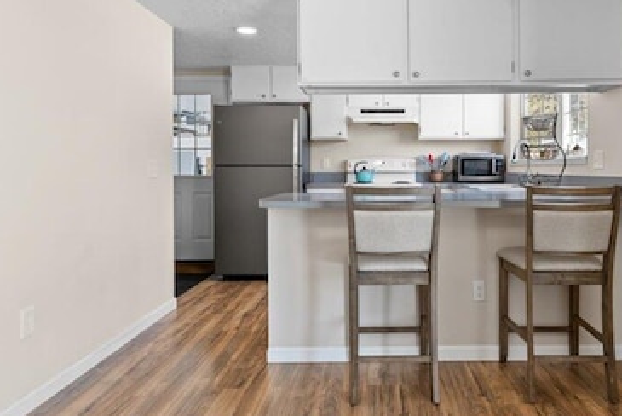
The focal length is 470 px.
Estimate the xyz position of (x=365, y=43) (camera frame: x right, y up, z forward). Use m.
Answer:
(0.32, 0.93, 2.57)

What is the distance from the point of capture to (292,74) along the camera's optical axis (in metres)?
4.76

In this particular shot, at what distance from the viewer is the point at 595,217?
198 cm

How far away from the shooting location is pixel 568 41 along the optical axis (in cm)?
239

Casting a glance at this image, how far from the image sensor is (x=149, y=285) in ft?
11.3

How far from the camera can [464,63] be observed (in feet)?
8.21

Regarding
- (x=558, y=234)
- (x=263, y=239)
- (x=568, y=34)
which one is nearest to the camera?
(x=558, y=234)

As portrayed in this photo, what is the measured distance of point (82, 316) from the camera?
2.71m

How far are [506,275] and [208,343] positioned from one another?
71.8 inches

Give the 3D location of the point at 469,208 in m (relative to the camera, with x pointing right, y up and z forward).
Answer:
(0.90, 0.00, 2.55)

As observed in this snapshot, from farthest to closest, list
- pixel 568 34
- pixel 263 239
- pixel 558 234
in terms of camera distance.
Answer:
pixel 263 239
pixel 568 34
pixel 558 234

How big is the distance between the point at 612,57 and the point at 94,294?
3145 mm

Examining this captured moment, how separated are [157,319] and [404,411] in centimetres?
208

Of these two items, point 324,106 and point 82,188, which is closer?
point 82,188

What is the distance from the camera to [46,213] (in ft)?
7.91

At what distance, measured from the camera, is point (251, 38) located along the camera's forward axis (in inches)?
151

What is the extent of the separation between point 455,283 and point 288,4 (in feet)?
6.65

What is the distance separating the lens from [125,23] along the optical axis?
3.02 meters

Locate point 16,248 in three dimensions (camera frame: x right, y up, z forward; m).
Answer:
(-1.23, -0.16, 2.22)

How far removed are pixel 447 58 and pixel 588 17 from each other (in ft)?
2.69

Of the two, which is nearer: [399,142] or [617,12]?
[617,12]

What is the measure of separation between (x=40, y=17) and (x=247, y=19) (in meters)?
1.38
